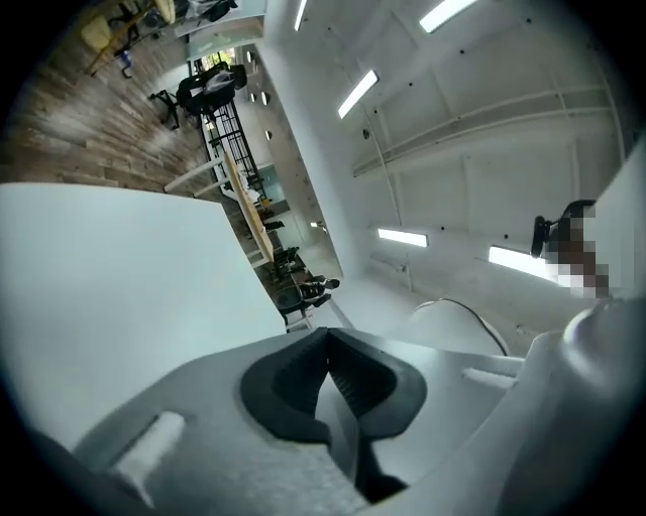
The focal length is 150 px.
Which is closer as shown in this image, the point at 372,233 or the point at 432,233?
the point at 432,233

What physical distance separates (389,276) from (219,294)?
3.929m

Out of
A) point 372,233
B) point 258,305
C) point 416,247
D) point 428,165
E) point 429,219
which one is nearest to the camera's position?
point 258,305

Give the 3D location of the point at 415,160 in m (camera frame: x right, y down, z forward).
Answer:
(1.440, -1.497, 1.989)

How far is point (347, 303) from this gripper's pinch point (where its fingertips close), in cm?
356.7

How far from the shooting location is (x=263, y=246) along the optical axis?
4.340ft

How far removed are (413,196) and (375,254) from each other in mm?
2041

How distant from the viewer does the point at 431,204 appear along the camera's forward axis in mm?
2140

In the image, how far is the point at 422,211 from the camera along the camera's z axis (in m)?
2.366

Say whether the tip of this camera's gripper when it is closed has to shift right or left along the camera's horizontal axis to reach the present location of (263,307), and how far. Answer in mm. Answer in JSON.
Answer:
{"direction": "left", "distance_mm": 206}

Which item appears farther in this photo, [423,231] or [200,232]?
[423,231]

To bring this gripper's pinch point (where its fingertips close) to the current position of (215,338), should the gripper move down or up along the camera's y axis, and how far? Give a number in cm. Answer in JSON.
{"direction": "down", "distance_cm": 6.4}

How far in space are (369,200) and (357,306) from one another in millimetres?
2600

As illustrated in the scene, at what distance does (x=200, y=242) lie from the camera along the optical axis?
0.804 ft

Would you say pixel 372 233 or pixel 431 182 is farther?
pixel 372 233

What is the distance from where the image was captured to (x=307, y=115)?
285.8 cm

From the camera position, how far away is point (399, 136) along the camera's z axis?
2.112 meters

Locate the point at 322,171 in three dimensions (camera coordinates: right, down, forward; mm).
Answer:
(-56, -1977, 3367)

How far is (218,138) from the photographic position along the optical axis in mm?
2422

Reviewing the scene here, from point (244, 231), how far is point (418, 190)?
4.161 m

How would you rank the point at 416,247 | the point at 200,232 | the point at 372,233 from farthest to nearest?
the point at 372,233
the point at 416,247
the point at 200,232

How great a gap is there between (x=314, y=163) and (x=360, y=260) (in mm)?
2816

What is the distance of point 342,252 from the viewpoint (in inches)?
157.99

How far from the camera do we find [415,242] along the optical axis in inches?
83.17

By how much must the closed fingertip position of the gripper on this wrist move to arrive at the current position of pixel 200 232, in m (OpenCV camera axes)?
(-0.262, -0.099, 0.149)

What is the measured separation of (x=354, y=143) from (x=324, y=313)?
421.8 centimetres

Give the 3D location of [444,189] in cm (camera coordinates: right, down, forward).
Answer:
(178.4, -96.4, 182.3)
